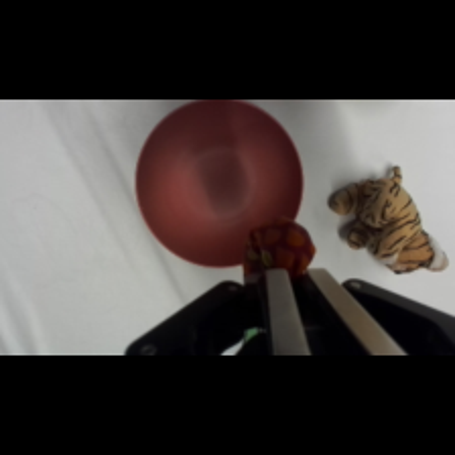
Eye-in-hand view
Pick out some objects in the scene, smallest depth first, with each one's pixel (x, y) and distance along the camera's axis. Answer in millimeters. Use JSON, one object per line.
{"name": "tiger plush toy", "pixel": [388, 224], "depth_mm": 267}
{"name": "red bowl", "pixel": [214, 171], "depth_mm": 301}

